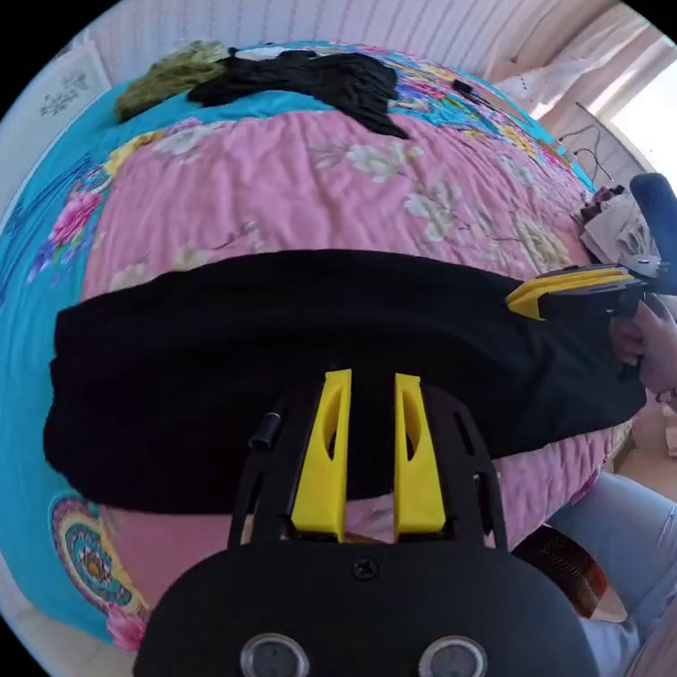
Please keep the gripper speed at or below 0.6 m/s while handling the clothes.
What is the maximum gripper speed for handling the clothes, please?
0.6 m/s
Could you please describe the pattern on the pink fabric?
It has pale, whitish flowers with stems on a pink background.
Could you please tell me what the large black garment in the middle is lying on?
The black garment is lying on a pink floral cover on the bed.
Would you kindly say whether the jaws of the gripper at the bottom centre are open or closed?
Open, with a gap between them
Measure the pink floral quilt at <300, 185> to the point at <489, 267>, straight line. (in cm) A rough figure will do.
The actual distance between the pink floral quilt at <300, 185> and the point at <489, 267> is close to 34 cm.
